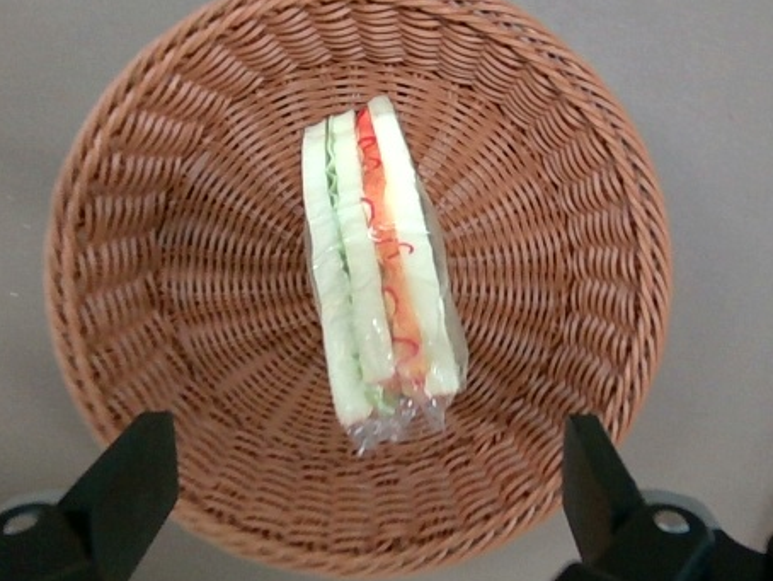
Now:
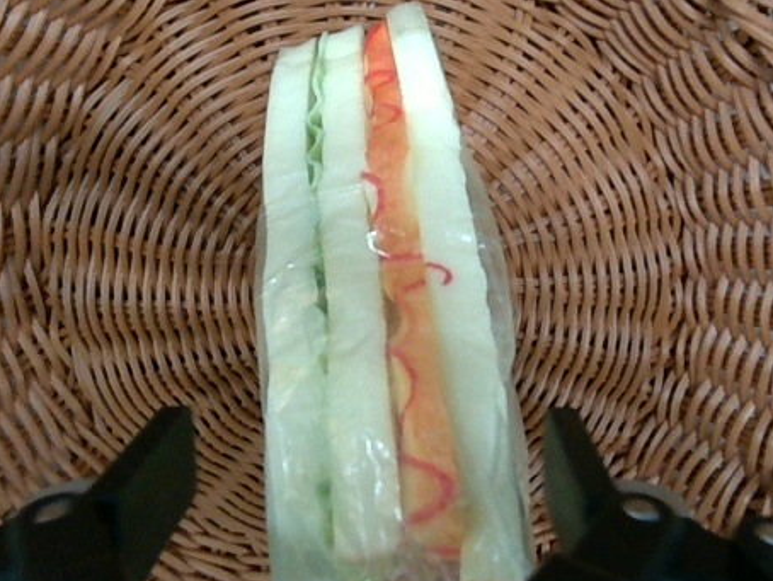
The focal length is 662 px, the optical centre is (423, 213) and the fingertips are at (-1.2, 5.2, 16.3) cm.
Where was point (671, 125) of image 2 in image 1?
[550, 154]
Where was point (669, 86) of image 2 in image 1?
[544, 131]
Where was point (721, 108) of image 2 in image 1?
[572, 143]
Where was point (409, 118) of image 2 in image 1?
[385, 165]
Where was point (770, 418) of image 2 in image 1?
[621, 330]
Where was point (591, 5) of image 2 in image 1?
[492, 86]
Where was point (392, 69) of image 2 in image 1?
[373, 136]
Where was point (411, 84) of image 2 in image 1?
[385, 145]
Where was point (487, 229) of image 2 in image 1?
[433, 223]
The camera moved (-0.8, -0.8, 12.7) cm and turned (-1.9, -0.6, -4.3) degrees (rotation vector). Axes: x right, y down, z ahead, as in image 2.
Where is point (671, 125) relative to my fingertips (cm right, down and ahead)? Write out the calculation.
Same point in image 1: (550, 154)
Lens distortion: small
With the camera's turn undone = (550, 154) rotated by (1.9, 0.6, 4.3) degrees = (563, 142)
Shift in x = 563 − 671 = -108 px
Pixels from centre = 563 − 423 = 140 px
Depth = (focal length × move right − pixels from centre × move ahead) ÷ shift = (662 × (-0.8) − 140 × 12.7) ÷ (-108) = (-529.6 − 1778) ÷ (-108) = -2307.6 ÷ (-108) = 21.4 cm
Right of the camera = (x − centre x) × depth ÷ focal length = (671 − 423) × 21.4 ÷ 662 = 8.0 cm
Down from the camera = (y − centre y) × depth ÷ focal length = (125 − 213) × 21.4 ÷ 662 = -2.8 cm
From the fingertips = (right, down, depth) − fingertips = (8.0, -2.8, 21.4) − (-1.2, 5.2, 16.3) = (9.2, -8.0, 5.1) cm
If I closed now, would that point be between the fingertips? no
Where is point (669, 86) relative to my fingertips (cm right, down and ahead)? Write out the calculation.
Same point in image 1: (544, 131)
Lens distortion: small
With the camera's turn undone = (544, 131) rotated by (1.9, 0.6, 4.3) degrees = (558, 118)
Shift in x = 558 − 669 = -111 px
Pixels from centre = 558 − 423 = 135 px
Depth = (focal length × move right − pixels from centre × move ahead) ÷ shift = (662 × (-0.8) − 135 × 12.7) ÷ (-111) = (-529.6 − 1714.5) ÷ (-111) = -2244.1 ÷ (-111) = 20.2 cm
Right of the camera = (x − centre x) × depth ÷ focal length = (669 − 423) × 20.2 ÷ 662 = 7.5 cm
Down from the camera = (y − centre y) × depth ÷ focal length = (86 − 213) × 20.2 ÷ 662 = -3.9 cm
From the fingertips = (right, down, depth) − fingertips = (7.5, -3.9, 20.2) − (-1.2, 5.2, 16.3) = (8.7, -9.1, 3.9) cm
If I closed now, would that point be between the fingertips? no
